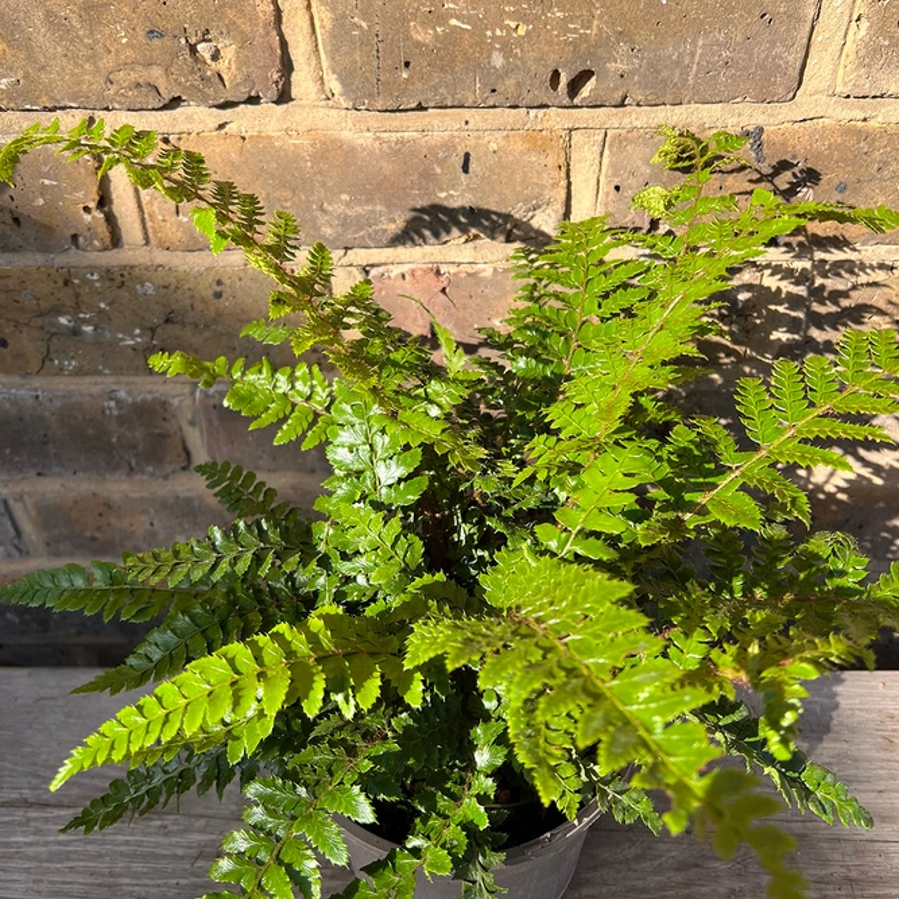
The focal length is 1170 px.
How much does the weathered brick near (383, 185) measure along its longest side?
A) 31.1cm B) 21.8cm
B
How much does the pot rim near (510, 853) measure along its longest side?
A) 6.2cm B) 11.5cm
B
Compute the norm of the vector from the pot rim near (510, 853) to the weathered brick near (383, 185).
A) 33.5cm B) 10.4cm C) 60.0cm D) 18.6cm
A
